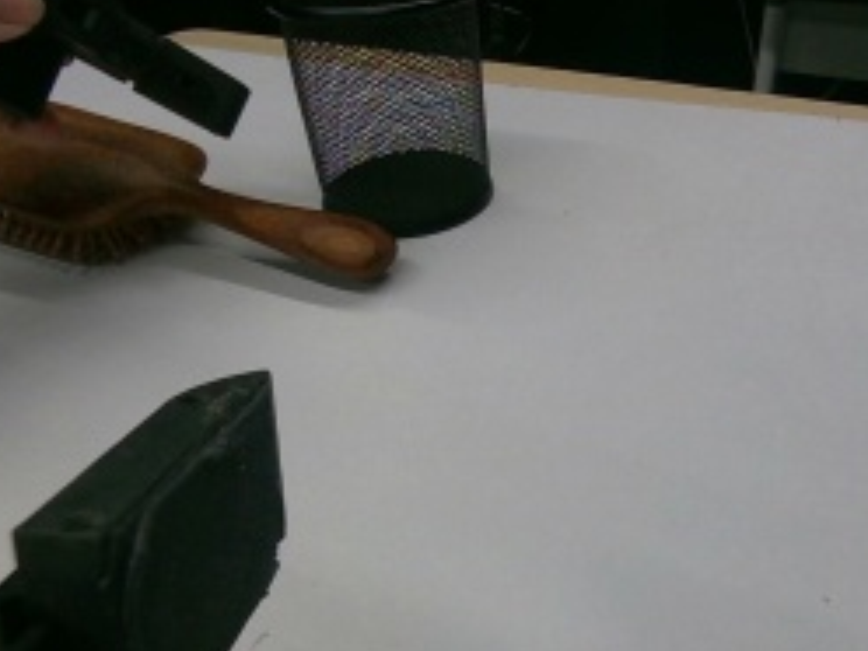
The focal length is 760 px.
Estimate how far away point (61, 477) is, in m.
0.235
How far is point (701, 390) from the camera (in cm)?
25.3
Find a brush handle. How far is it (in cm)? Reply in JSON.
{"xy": [334, 239], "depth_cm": 29.9}
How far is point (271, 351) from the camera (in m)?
0.280
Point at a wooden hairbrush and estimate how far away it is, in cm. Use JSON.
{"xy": [82, 190], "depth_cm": 32.2}
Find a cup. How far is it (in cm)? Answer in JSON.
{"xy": [379, 19], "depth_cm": 28.3}
